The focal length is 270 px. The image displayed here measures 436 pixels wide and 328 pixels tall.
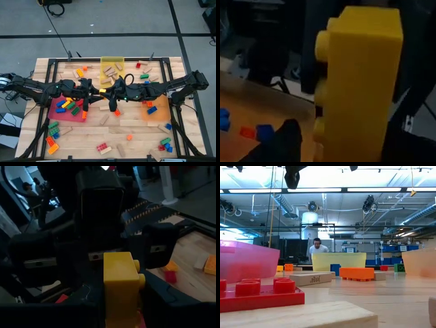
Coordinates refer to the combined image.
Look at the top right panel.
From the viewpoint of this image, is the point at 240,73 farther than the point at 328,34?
Yes

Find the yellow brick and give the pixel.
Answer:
[357, 102]

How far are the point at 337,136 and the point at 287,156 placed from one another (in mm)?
21

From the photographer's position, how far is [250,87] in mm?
589

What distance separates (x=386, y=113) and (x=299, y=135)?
0.04 meters

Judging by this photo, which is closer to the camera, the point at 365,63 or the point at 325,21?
the point at 365,63

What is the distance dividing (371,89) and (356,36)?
0.055 feet

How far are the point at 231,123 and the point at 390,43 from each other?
517 millimetres

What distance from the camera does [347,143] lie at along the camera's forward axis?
0.09m

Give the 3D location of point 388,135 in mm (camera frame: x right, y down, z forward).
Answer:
(20, 19, 92)

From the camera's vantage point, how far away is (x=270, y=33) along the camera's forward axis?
6.86 inches

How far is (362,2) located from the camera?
14.5 centimetres

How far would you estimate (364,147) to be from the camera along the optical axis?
0.09 meters

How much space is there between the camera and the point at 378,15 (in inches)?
3.62

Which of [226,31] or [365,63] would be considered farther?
[226,31]

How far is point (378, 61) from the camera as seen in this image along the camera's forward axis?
76 mm

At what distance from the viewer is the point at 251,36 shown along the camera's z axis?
17.7 centimetres

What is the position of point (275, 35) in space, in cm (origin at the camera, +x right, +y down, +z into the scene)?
(-3.4, -3.0, 17.4)
